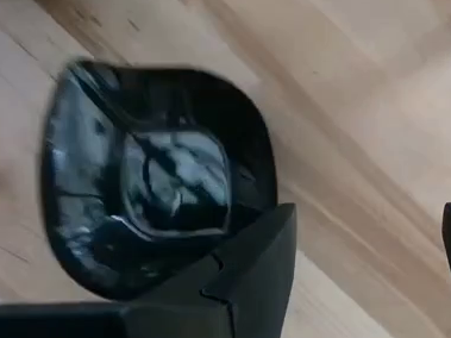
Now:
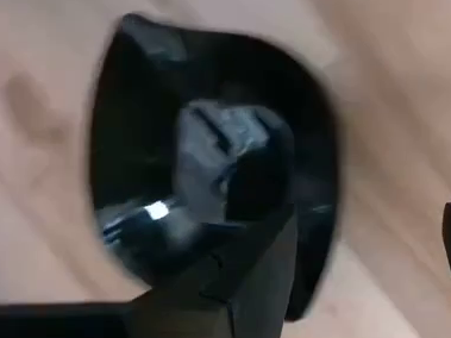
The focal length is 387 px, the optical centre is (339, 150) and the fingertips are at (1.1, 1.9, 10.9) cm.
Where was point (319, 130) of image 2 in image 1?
[257, 142]
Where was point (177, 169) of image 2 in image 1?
[127, 189]
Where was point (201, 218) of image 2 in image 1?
[153, 232]
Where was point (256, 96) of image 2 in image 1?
[193, 117]
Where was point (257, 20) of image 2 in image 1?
[185, 57]
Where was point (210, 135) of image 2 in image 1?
[153, 157]
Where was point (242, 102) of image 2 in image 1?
[180, 123]
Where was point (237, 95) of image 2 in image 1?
[175, 117]
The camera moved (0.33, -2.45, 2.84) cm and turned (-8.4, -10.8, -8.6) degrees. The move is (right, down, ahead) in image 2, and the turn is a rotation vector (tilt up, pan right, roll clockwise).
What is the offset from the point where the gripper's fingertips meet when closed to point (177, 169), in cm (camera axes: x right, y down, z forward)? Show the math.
Same point in image 1: (127, 189)
Lens distortion: small
Corrected for the turn = (127, 189) rotated by (8.4, 10.8, 8.6) degrees = (214, 107)
Shift in y = 107 − 169 = -62 px
Pixels from centre = 107 − 150 = -43 px
Depth = (focal length × move down − pixels from centre × move ahead) / shift = (387 × (-2.45) − (-43) × 2.84) / (-62) = (-948.15 − (-122.12)) / (-62) = -826.03 / (-62) = 13.3 cm
Right of the camera = (x − centre x) × depth / focal length = (177 − 339) × 13.3 / 387 = -5.6 cm
Down from the camera = (y − centre y) × depth / focal length = (169 − 150) × 13.3 / 387 = 0.7 cm
From the fingertips = (right, down, depth) − fingertips = (-5.6, 0.7, 13.3) − (1.1, 1.9, 10.9) = (-6.7, -1.2, 2.4) cm
Between the fingers? no
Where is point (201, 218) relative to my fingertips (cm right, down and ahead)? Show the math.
Same point in image 1: (153, 232)
Lens distortion: small
Corrected for the turn = (153, 232) rotated by (8.4, 10.8, 8.6) degrees = (233, 150)
Shift in y = 150 − 218 = -68 px
Pixels from centre = 150 − 150 = 0 px
Depth = (focal length × move down − pixels from centre × move ahead) / shift = (387 × (-2.45) − 0 × 2.84) / (-68) = (-948.15 − 0) / (-68) = -948.15 / (-68) = 13.9 cm
Right of the camera = (x − centre x) × depth / focal length = (201 − 339) × 13.9 / 387 = -5.0 cm
Down from the camera = (y − centre y) × depth / focal length = (218 − 150) × 13.9 / 387 = 2.4 cm
From the fingertips = (right, down, depth) − fingertips = (-5.0, 2.4, 13.9) − (1.1, 1.9, 10.9) = (-6.1, 0.5, 3.0) cm
Between the fingers? no
